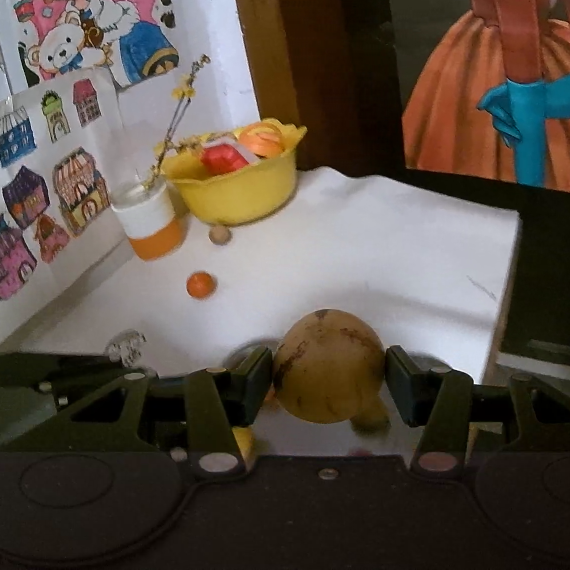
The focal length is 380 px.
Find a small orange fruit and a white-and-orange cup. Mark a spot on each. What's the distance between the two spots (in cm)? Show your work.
Small orange fruit: pixel (201, 285), depth ≈ 40.1 cm
White-and-orange cup: pixel (150, 225), depth ≈ 45.4 cm
Offset in the image plane ≈ 12.0 cm
Depth offset = 45.4 − 40.1 = 5.3 cm
Straight-line distance = √(offset in the image plane² + depth offset²) = √(12.0² + 5.3²) = 13.1 cm
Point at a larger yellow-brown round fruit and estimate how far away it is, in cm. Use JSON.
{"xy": [328, 365], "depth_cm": 12.8}
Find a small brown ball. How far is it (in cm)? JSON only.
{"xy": [220, 235], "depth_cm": 48.4}
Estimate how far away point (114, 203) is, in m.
0.440
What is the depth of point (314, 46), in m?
0.568
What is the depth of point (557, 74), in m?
0.517
